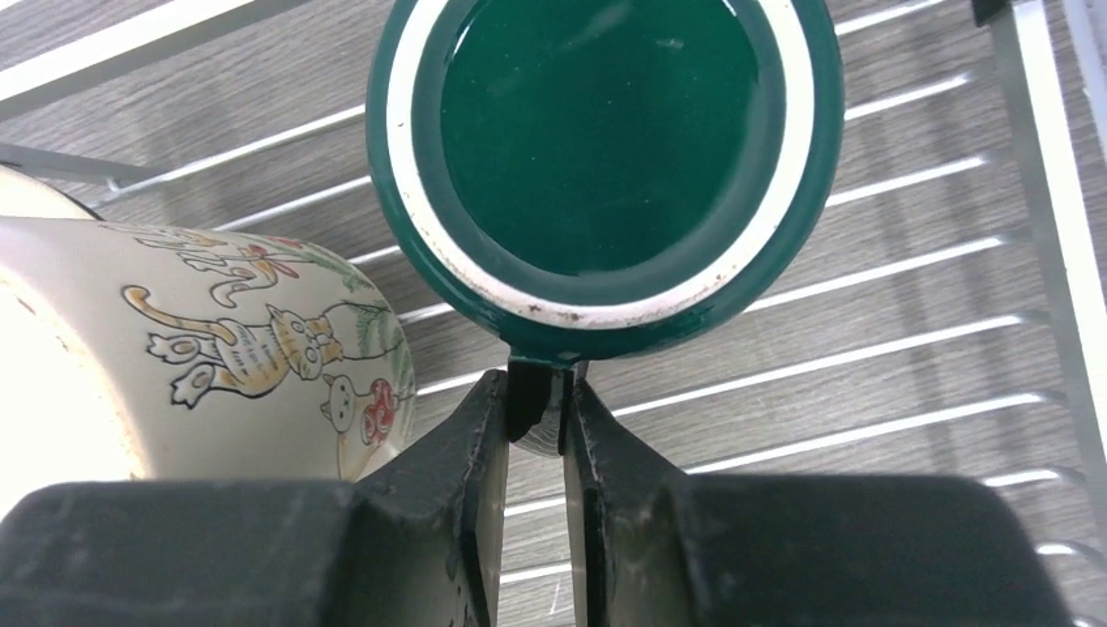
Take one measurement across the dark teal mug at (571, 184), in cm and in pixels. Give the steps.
Real size ≈ 8.7 cm
Edge pixels: (375, 184), (830, 184)
Apparent size = 830 − 375 = 455 px
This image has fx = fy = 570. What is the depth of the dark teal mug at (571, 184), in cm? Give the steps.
Distance = focal length × real size / apparent size = 570 × 8.7 / 455 = 10.9 cm
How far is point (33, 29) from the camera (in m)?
0.246
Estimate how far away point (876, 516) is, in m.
0.033
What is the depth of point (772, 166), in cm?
10.2
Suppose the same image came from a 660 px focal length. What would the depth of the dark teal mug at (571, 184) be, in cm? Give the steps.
Distance = focal length × real size / apparent size = 660 × 8.7 / 455 = 12.6 cm
